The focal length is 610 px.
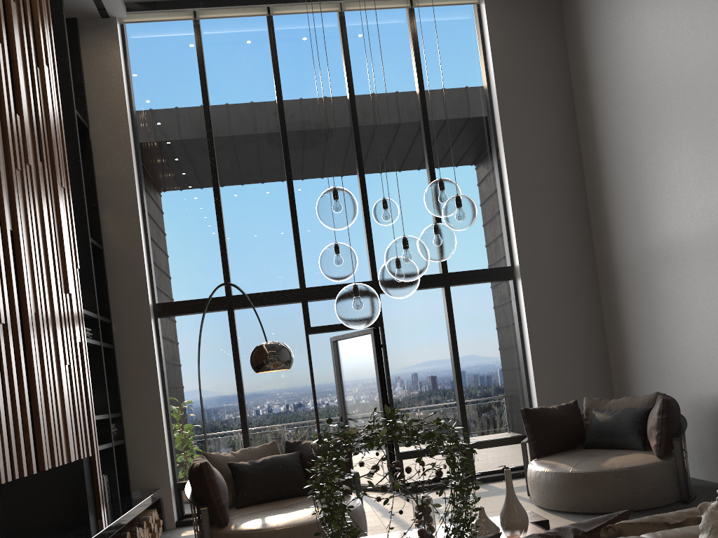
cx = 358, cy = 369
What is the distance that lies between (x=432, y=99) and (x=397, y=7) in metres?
1.13

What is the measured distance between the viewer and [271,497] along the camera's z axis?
522 centimetres

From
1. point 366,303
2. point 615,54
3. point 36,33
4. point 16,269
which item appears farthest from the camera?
point 615,54

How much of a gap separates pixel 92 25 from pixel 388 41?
11.2 ft

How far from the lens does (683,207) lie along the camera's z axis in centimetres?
571

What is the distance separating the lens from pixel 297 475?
5339mm

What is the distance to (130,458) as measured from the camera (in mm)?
6721

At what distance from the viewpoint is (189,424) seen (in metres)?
7.06

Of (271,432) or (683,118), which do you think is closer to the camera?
(683,118)

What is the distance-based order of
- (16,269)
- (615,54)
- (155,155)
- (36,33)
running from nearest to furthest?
(16,269) → (36,33) → (615,54) → (155,155)

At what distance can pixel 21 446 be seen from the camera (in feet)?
12.4

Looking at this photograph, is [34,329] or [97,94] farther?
[97,94]

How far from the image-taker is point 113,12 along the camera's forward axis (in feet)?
22.3

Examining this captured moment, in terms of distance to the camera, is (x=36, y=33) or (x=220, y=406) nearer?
(x=36, y=33)

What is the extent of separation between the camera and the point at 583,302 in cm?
735

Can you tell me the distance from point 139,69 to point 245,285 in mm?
2809

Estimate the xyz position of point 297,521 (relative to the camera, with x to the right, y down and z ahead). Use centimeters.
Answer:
(-45, 111, 447)

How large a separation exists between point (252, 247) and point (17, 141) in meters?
3.11

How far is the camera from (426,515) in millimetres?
3465

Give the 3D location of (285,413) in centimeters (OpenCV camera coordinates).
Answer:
(-86, 53, 719)

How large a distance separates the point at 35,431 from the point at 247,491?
5.68 ft

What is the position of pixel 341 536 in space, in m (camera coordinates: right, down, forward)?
(-0.04, 0.34, 1.26)

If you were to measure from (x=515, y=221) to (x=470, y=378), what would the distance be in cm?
195
